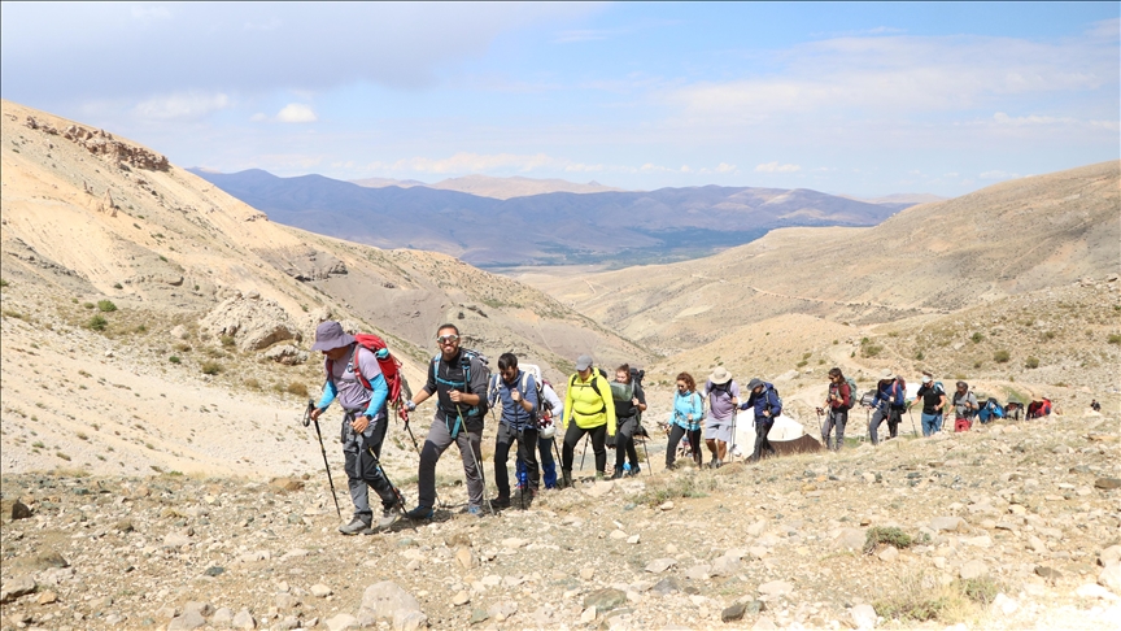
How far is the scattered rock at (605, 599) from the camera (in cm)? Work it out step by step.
Edges: (583, 600), (627, 598)
Physical size: about 33.7 cm
Apparent size = sqrt((627 - 583)^2 + (600 - 598)^2) = 44 px
Focal length: about 750 px
Distance from the camera = focal length * physical size / apparent size = 750 * 33.7 / 44 = 574.4 cm
